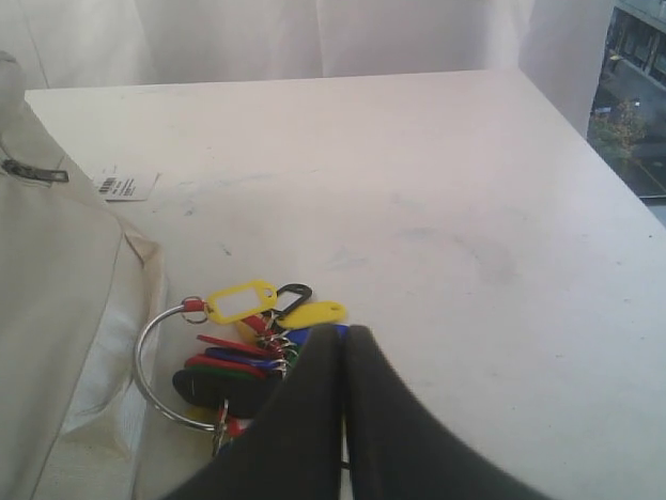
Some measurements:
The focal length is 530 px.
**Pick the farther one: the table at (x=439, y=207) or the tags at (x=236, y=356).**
The table.

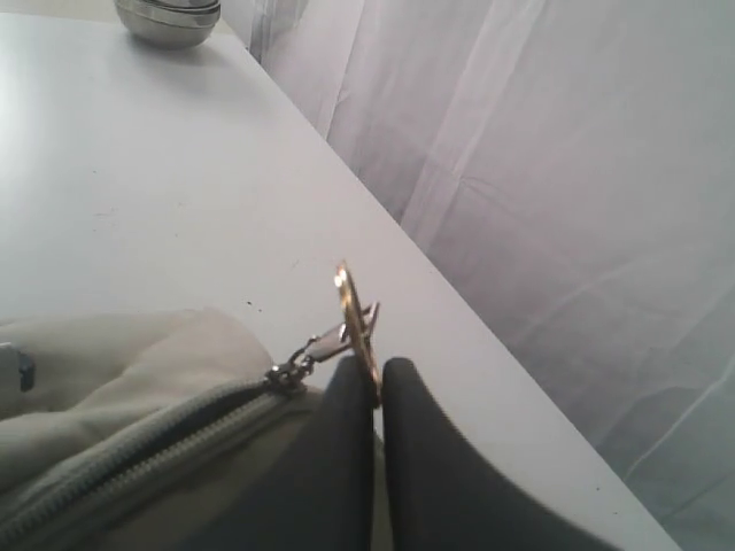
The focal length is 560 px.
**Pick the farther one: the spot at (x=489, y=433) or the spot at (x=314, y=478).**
The spot at (x=489, y=433).

